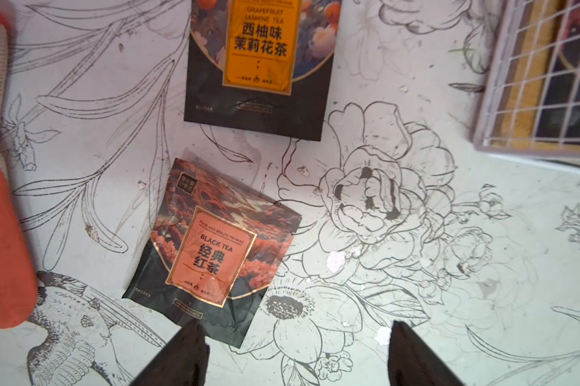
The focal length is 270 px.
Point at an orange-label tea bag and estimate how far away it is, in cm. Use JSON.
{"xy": [217, 244], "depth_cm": 15.7}
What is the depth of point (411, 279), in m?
0.171
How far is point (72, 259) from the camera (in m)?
0.165
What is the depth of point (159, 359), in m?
0.075
